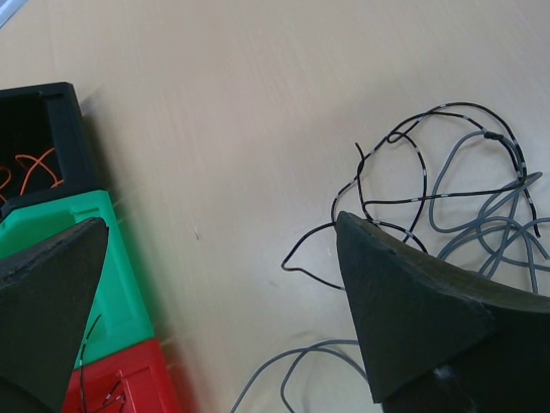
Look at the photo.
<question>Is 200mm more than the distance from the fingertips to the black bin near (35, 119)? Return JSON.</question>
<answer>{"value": false}</answer>
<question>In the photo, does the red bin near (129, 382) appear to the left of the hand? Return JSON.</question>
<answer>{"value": true}</answer>
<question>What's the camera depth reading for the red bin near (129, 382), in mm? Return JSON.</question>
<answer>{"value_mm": 249}</answer>
